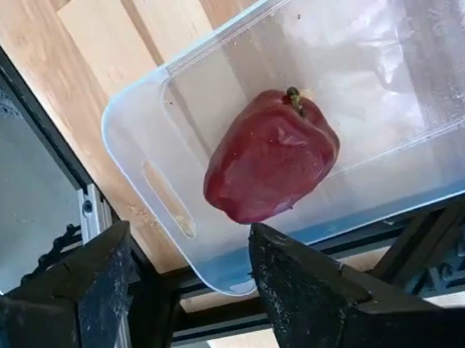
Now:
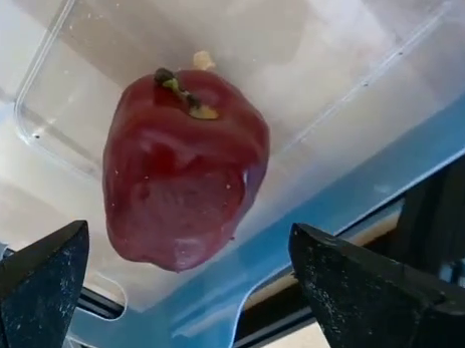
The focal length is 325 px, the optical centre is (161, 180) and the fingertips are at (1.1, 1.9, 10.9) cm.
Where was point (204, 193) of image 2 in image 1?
[298, 163]
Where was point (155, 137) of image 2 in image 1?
[285, 121]
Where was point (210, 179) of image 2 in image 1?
[307, 155]
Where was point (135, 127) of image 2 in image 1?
[271, 112]
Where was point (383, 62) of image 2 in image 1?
[415, 139]
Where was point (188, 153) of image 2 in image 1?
[300, 136]
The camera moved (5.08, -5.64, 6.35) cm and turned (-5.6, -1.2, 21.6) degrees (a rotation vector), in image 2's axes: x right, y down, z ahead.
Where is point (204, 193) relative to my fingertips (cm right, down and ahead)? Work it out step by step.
Same point in image 1: (298, 163)
Lens distortion: small
With the camera's turn undone = (298, 163) rotated by (5.6, 1.2, -21.6) degrees = (286, 79)
Parallax in y = 79 - 193 = -114 px
Pixels from centre = 79 - 180 = -101 px
Depth = (focal length × move down - pixels from centre × move ahead) / parallax = (325 × (-5.64) - (-101) × 6.35) / (-114) = (-1833 - (-641.35)) / (-114) = -1191.65 / (-114) = 10.5 cm
Right of the camera = (x - centre x) × depth / focal length = (204 - 161) × 10.5 / 325 = 1.4 cm
Down from the camera = (y - centre y) × depth / focal length = (193 - 180) × 10.5 / 325 = 0.4 cm
Offset = (right, down, depth) - fingertips = (1.4, 0.4, 10.5) - (1.1, 1.9, 10.9) = (0.3, -1.5, -0.4) cm
Would closing now pinch that exact spot? maybe
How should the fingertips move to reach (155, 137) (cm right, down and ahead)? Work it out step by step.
Same point in image 1: (285, 121)
Lens distortion: small
With the camera's turn undone = (285, 121) rotated by (5.6, 1.2, -21.6) degrees = (259, 43)
Parallax in x = 259 - 155 = 104 px
Pixels from centre = 259 - 161 = 98 px
Depth = (focal length × move right - pixels from centre × move ahead) / parallax = (325 × 5.08 - 98 × 6.35) / 104 = (1651 - 622.3) / 104 = 1028.7 / 104 = 9.9 cm
Right of the camera = (x - centre x) × depth / focal length = (155 - 161) × 9.9 / 325 = -0.2 cm
Down from the camera = (y - centre y) × depth / focal length = (137 - 180) × 9.9 / 325 = -1.3 cm
Offset = (right, down, depth) - fingertips = (-0.2, -1.3, 9.9) - (1.1, 1.9, 10.9) = (-1.3, -3.2, -1.0) cm
Would closing now pinch that exact spot? no
